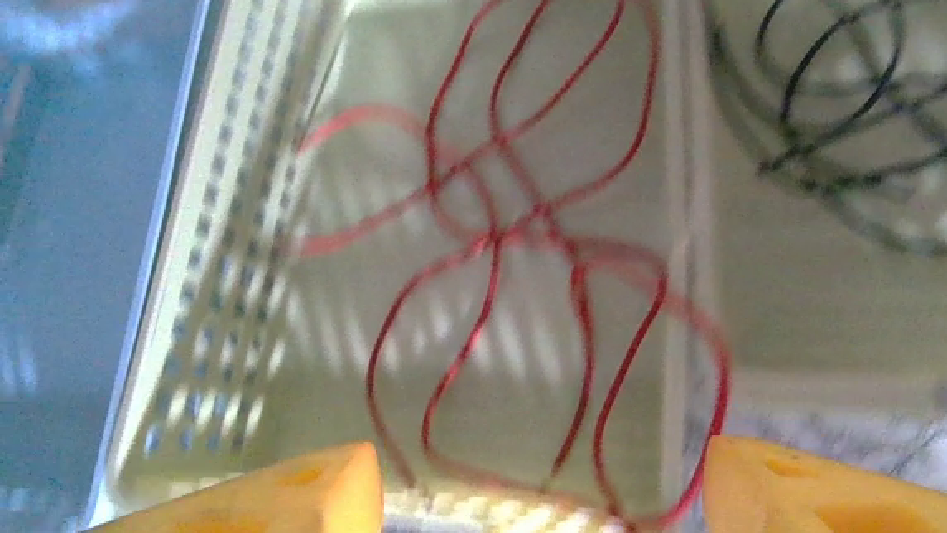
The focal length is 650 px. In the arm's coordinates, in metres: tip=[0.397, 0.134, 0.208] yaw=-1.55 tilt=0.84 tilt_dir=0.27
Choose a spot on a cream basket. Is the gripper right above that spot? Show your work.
Cream basket: at (232, 209)
Going straight down, the gripper lands at: (661, 470)
Gap right in the picture: about -0.181 m
Gap up in the picture: about 0.116 m
Picture right, in the arm's axes = (cos(yaw), sin(yaw)) = (cos(-1.55), sin(-1.55)) = (0.021, -1.000)
Picture up, in the arm's axes = (-sin(yaw), cos(yaw)) = (1.000, 0.021)
Move = gap right * picture right + gap up * picture up = -0.181 * (0.021, -1.000) + 0.116 * (1.000, 0.021) = (0.112, 0.183) m
Target = tip + move = (0.397, 0.134) + (0.112, 0.183) = (0.509, 0.317) m
Distance to move = sqrt(0.112^2 + 0.183^2) = 0.215 m
Lined up (within 0.02 m)? 0.215 >= 0.02, so no
